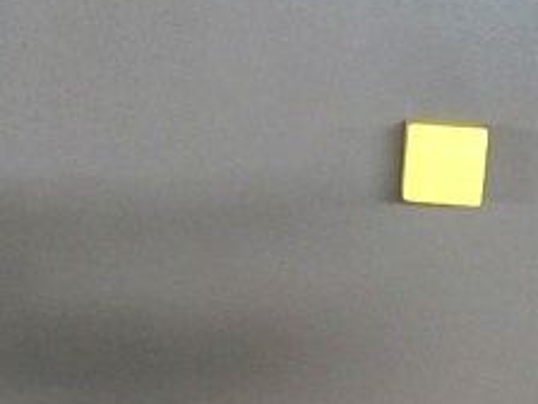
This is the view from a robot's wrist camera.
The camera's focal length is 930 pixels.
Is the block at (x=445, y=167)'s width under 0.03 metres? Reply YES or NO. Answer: NO.
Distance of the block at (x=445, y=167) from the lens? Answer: 0.581 metres.
